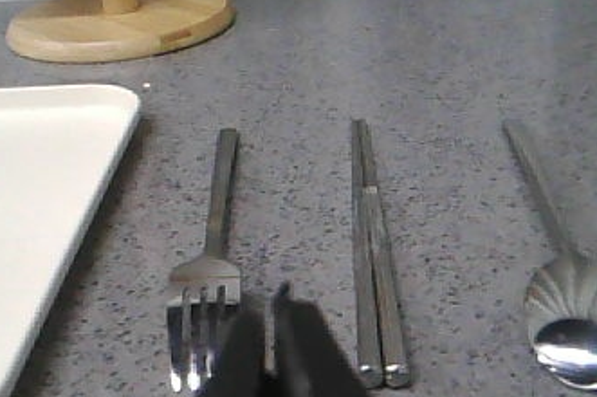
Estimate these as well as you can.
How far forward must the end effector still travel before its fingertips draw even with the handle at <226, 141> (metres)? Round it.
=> 0.28m
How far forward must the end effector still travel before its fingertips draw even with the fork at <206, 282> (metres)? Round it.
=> 0.15m
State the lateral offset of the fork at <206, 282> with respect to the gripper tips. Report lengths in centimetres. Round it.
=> 2cm left
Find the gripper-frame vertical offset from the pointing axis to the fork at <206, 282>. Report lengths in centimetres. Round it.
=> 7cm down
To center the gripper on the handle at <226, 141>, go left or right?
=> Left
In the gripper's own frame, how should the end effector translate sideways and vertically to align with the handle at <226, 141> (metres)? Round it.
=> 0.02m left, 0.08m down
